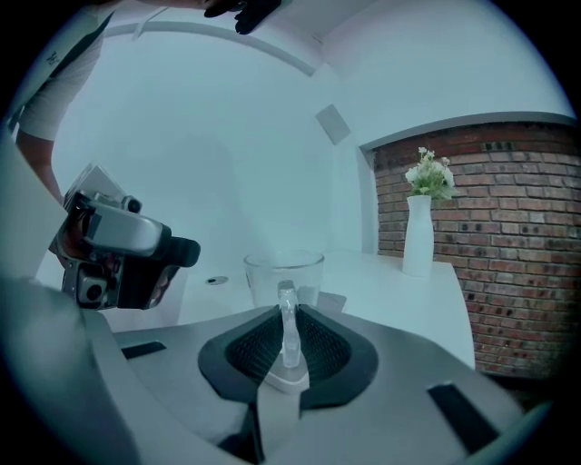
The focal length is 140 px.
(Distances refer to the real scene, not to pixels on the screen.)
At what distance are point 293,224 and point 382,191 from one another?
2.078 ft

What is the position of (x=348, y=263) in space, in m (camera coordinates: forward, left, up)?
(0.525, -0.234, -0.127)

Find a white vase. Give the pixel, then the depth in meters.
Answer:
(418,235), 0.313 meters

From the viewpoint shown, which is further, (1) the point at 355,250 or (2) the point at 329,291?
(1) the point at 355,250

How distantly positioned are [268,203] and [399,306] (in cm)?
54.6

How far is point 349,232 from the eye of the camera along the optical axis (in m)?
0.77

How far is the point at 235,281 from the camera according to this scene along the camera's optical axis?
0.39 meters

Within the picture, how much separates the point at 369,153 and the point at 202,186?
99.1 centimetres

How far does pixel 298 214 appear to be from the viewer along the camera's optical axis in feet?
2.16

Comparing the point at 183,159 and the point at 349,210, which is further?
the point at 349,210

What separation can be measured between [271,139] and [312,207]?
0.39 meters

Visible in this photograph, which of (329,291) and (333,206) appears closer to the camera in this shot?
(329,291)

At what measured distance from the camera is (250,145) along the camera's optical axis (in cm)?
51.2

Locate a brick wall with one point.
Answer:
(517,255)

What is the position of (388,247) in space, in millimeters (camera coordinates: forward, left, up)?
(750, -617, -94)

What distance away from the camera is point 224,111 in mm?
433

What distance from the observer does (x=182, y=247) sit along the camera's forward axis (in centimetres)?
10.4

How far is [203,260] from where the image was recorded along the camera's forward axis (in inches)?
17.02

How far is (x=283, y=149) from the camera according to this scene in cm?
60.4
